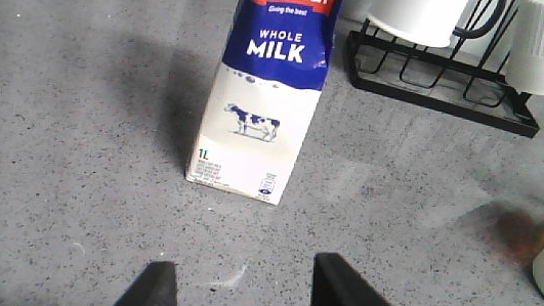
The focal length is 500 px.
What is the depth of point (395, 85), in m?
0.587
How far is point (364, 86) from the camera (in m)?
0.564
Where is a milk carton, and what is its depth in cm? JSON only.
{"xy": [273, 70], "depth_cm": 30.6}
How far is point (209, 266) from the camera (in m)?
0.322
